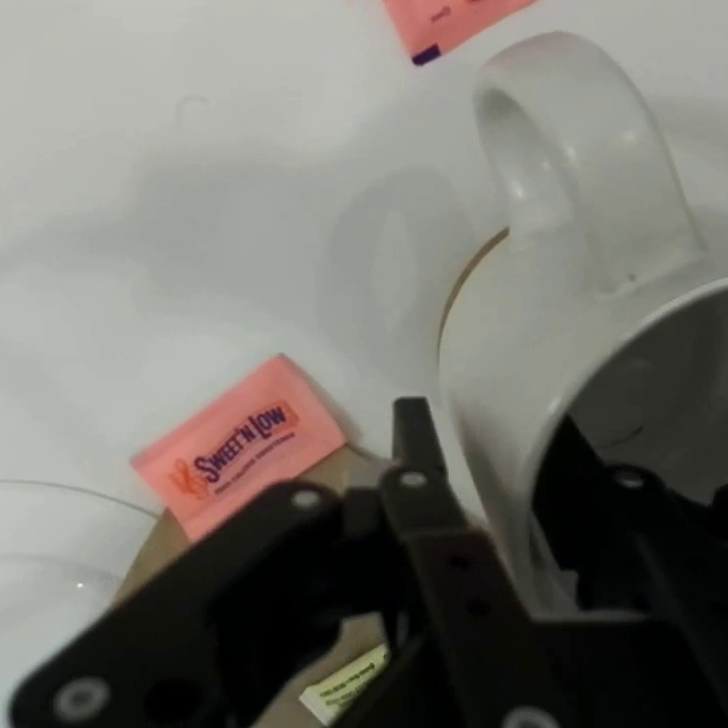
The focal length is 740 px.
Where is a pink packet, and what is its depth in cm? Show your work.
Position in the image: (244, 446)
Edges: (164, 505), (320, 392)
Span in the image = √((320 - 164)² + (505 - 392)²) = 193 px
Physical span ≈ 6.4 cm
Distance from the camera = focal length × physical span / span in the image = 740 × 6.4 / 193 = 24.5 cm
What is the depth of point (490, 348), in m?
0.16
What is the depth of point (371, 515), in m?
0.12
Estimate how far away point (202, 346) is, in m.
0.23
